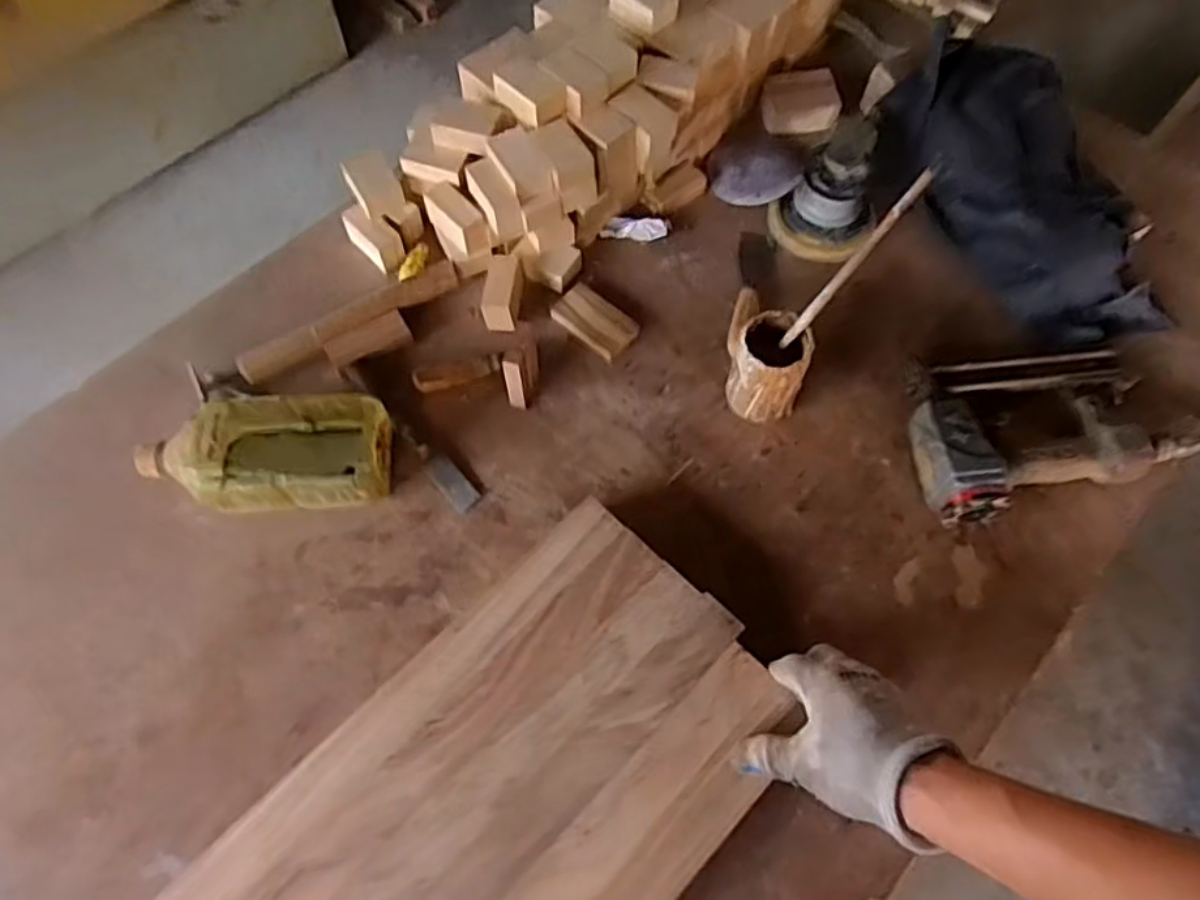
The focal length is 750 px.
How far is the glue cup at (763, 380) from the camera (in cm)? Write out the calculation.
Endpoints: (783, 312), (753, 423)
True span ≈ 10.7 cm
Span in the image = √((783 - 753)² + (423 - 312)²) = 115 px
Depth = focal length × true span / span in the image = 750 × 10.7 / 115 = 69.8 cm
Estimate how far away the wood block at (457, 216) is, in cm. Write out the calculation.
Endpoints: (437, 183), (477, 256)
True span ≈ 8.3 cm
Span in the image = √((477 - 437)² + (256 - 183)²) = 83 px
Depth = focal length × true span / span in the image = 750 × 8.3 / 83 = 75.0 cm
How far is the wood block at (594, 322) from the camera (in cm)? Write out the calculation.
Endpoints: (562, 295), (628, 347)
True span ≈ 8.6 cm
Span in the image = √((628 - 562)² + (347 - 295)²) = 84 px
Depth = focal length × true span / span in the image = 750 × 8.6 / 84 = 76.8 cm
